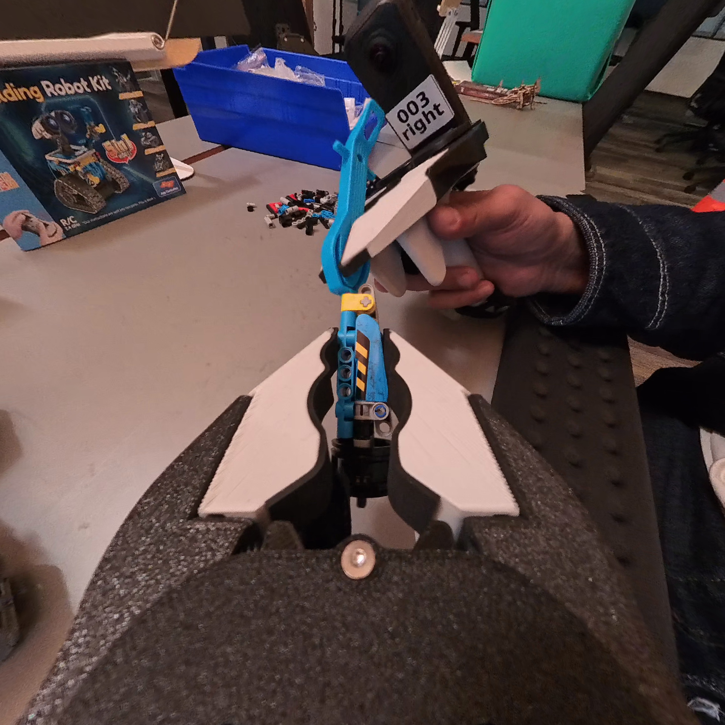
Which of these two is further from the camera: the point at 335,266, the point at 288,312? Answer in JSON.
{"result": "point at 288,312"}
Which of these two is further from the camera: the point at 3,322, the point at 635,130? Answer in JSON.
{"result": "point at 635,130"}
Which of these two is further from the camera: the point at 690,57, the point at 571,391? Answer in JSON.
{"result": "point at 690,57"}
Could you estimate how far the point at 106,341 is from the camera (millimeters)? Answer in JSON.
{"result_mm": 243}
